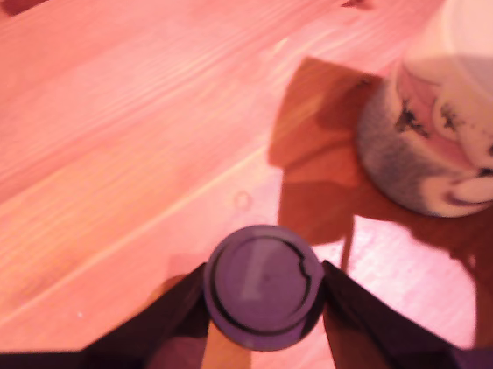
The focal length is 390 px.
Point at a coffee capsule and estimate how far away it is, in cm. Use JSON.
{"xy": [262, 286], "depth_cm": 12.1}
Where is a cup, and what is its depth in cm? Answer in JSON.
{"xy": [455, 121], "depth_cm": 14.7}
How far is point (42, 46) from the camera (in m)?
0.22
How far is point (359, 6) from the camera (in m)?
0.25
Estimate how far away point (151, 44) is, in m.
0.22
